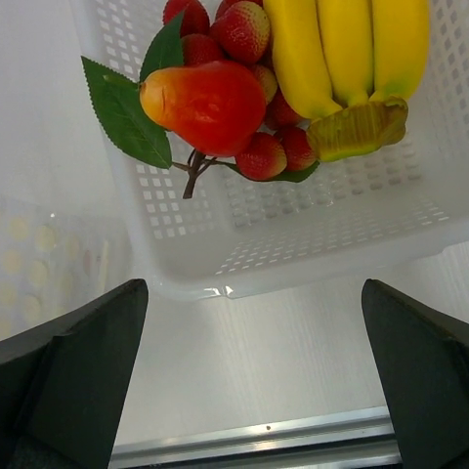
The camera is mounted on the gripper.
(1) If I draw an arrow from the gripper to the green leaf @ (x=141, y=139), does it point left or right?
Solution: left
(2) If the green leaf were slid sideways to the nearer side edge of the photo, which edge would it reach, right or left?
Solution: left
